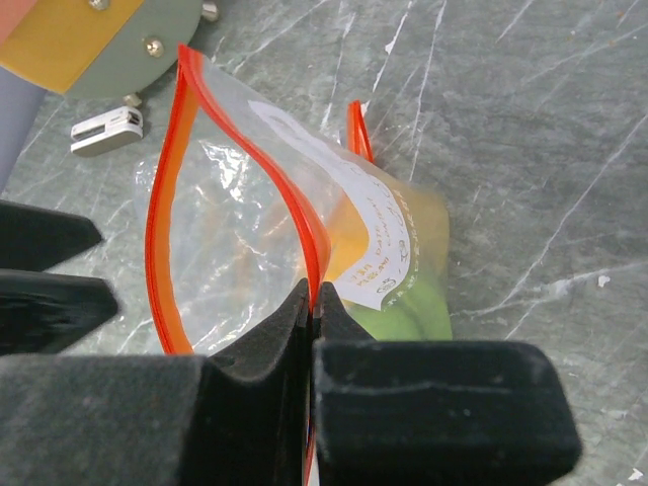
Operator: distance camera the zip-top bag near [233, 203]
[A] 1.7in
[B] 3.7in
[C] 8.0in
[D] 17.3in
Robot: [D] 17.3in
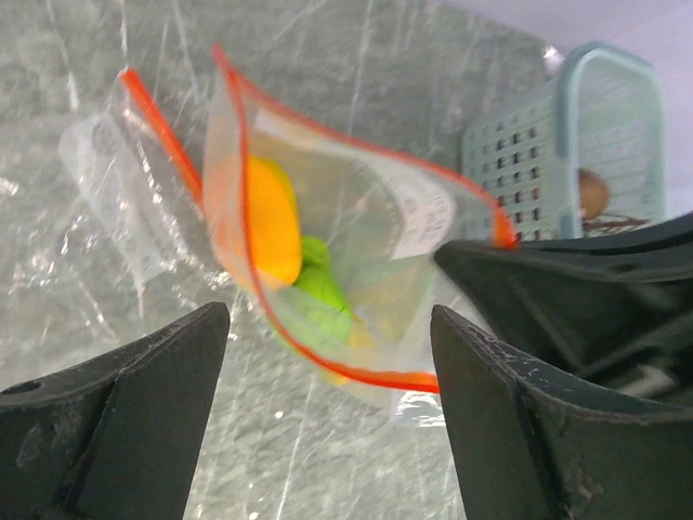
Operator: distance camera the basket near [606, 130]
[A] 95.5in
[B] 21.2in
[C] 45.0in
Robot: [B] 21.2in
